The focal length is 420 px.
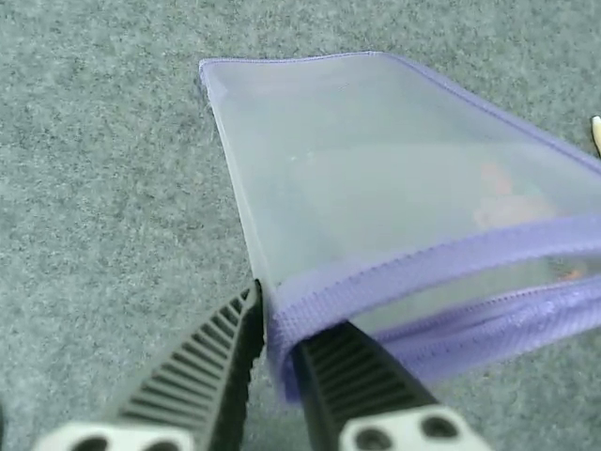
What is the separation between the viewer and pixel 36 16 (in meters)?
0.25

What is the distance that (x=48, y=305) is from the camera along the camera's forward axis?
245mm

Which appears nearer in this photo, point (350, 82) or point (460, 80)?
point (350, 82)

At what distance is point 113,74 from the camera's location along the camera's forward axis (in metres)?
0.26

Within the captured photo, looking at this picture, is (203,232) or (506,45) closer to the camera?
(203,232)

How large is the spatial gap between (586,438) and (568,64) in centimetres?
27.8

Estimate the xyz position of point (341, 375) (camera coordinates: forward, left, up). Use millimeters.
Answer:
(90, -9, -32)

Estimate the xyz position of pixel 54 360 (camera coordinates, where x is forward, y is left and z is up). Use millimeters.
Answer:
(245, 141, -77)

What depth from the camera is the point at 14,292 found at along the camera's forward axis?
24.2cm

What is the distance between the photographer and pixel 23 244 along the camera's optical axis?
0.799 feet

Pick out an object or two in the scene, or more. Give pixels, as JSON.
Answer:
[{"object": "pouch", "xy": [376, 197]}]

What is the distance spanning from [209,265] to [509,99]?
0.791 feet

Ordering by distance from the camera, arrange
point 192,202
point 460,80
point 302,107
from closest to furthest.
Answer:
point 302,107 → point 192,202 → point 460,80

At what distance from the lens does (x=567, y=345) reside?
12.24 inches

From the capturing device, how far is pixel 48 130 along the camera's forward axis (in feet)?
0.81

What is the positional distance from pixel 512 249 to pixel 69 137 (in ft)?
0.80

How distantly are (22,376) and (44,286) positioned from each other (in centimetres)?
5.2

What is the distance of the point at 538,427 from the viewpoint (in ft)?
1.00
